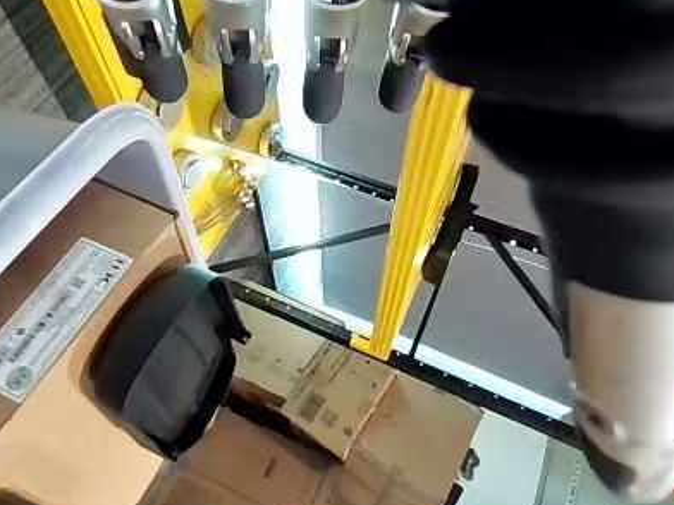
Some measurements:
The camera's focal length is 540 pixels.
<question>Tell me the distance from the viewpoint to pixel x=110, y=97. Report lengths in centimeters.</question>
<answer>74.8 cm</answer>
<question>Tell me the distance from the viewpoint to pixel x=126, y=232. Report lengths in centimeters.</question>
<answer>41.9 cm</answer>
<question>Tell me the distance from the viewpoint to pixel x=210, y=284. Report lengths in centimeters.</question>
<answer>46.8 cm</answer>
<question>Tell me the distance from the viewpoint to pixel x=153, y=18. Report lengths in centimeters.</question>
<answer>13.0 cm</answer>
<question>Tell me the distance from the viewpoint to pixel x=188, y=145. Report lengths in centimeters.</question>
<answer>98.5 cm</answer>
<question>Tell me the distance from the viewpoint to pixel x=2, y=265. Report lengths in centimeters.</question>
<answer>34.8 cm</answer>
